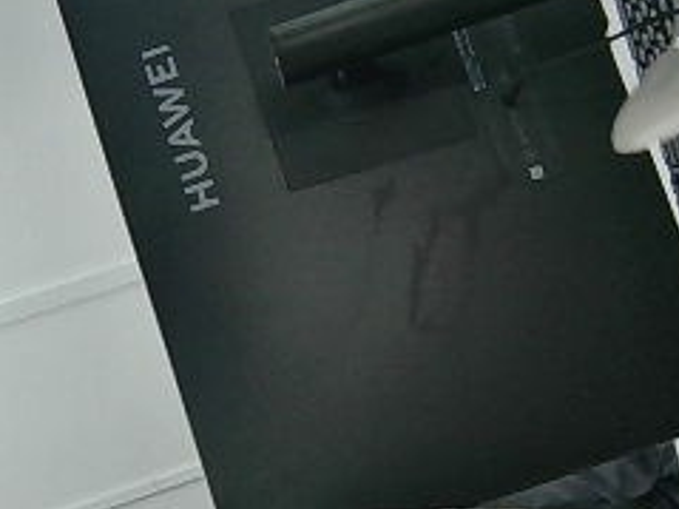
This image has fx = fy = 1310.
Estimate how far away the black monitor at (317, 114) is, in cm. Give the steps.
Physical size ≈ 31.4 cm
Endpoints: (115, 179), (603, 24)
Size in pixels = √((603 − 115)² + (179 − 24)²) = 512 px
Distance = focal length × physical size ÷ size in pixels = 1310 × 31.4 ÷ 512 = 80.3 cm
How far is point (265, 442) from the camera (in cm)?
75.9
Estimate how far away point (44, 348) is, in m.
2.577
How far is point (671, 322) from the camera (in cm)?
78.5
